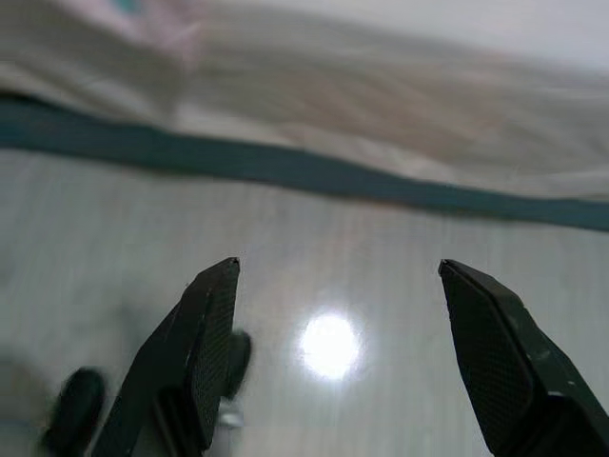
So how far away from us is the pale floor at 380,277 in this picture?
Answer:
Estimated at 72.1cm.
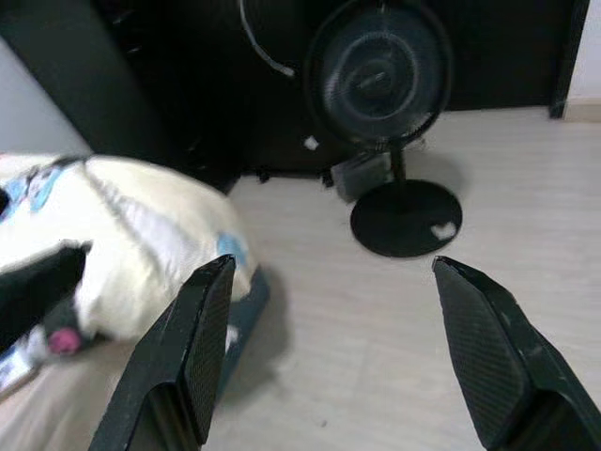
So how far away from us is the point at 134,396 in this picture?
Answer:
Estimated at 6.4cm.
